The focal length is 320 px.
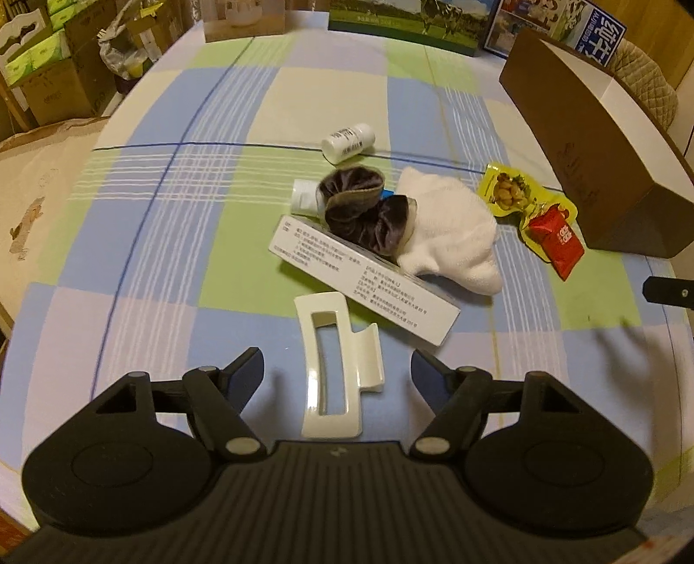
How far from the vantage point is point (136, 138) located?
29.0 cm

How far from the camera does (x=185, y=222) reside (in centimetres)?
24.6

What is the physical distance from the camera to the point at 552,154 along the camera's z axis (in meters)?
0.330

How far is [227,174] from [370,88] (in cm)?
21.8

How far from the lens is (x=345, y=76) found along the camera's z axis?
368mm

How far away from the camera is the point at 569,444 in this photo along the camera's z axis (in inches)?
1.99

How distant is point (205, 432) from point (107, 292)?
212 millimetres

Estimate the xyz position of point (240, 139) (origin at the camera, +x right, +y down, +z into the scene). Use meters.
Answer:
(-0.100, -0.139, 0.296)

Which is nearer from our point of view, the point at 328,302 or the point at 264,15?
the point at 328,302

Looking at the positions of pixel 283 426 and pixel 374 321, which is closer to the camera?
pixel 283 426

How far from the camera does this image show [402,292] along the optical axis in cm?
18.8

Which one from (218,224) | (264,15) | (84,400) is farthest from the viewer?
(264,15)

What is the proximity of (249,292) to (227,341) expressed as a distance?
1.52 inches

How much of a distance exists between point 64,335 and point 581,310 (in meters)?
0.453

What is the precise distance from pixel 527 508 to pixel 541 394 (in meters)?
0.044

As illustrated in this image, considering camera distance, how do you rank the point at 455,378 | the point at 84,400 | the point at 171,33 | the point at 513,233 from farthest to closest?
the point at 171,33, the point at 513,233, the point at 84,400, the point at 455,378

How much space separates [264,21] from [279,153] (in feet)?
1.040

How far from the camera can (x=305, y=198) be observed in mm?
237

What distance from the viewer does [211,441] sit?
6.1 cm

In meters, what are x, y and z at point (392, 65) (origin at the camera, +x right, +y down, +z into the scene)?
(0.078, -0.308, 0.398)

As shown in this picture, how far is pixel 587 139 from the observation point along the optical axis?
259 millimetres

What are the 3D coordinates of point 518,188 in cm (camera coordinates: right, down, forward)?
(18.3, -8.9, 28.5)

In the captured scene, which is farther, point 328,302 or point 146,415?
point 328,302
